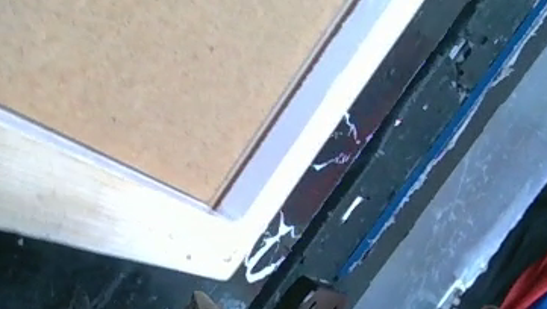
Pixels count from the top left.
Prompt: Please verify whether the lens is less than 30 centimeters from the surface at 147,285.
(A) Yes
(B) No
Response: (A) Yes

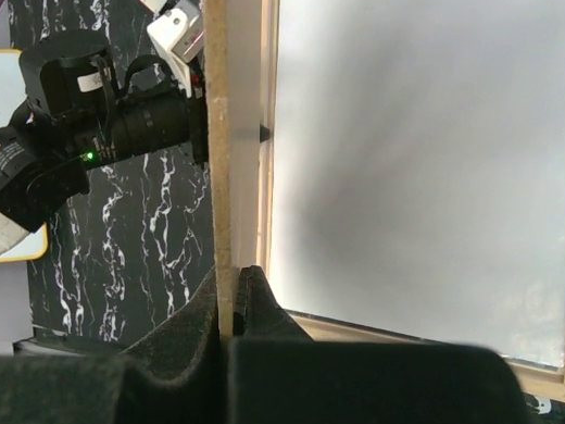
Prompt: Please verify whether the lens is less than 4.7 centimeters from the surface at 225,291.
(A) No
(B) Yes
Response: (A) No

